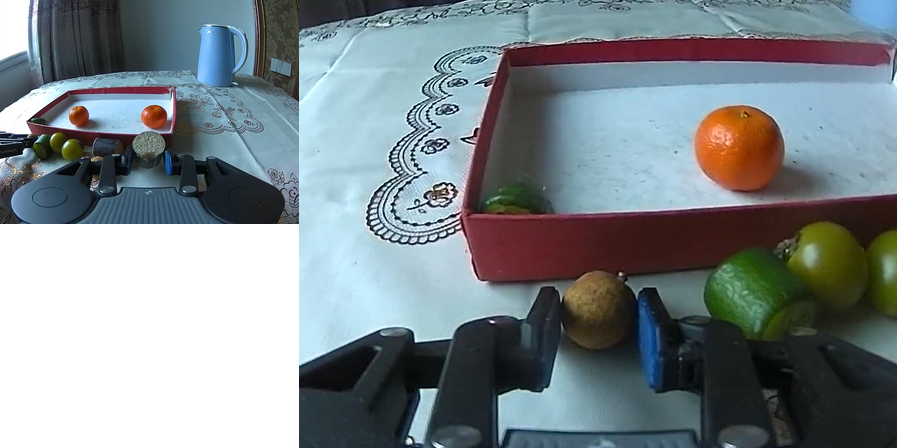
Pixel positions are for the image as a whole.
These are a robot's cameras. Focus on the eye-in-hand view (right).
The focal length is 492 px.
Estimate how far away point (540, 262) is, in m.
0.184
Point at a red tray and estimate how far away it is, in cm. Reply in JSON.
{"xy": [747, 233], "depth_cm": 17.9}
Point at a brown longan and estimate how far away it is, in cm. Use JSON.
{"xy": [597, 309], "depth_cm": 14.5}
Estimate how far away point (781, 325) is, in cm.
13.8
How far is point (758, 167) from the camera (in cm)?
22.0
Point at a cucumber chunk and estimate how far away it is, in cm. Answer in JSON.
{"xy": [756, 300], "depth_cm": 14.3}
